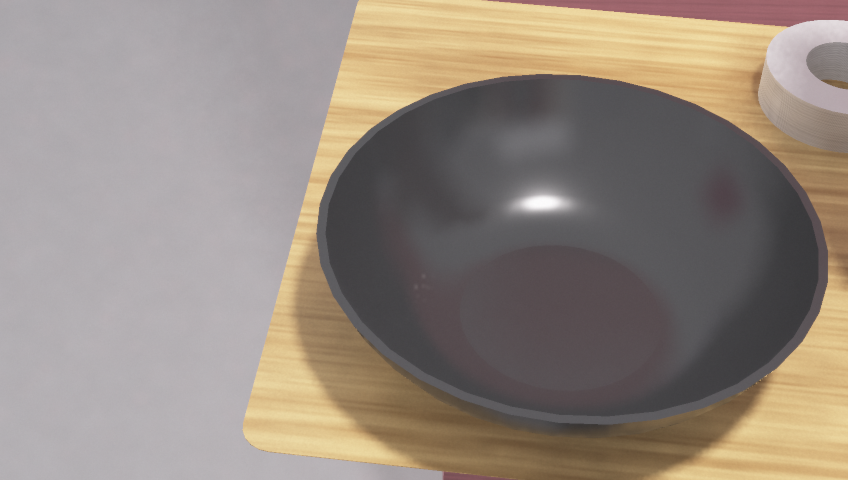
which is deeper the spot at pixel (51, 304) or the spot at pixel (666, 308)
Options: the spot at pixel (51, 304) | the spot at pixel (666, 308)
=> the spot at pixel (51, 304)
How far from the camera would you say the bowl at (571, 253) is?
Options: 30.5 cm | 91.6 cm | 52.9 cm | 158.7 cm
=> 52.9 cm
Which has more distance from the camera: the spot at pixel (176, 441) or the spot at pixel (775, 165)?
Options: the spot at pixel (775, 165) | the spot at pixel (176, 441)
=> the spot at pixel (176, 441)
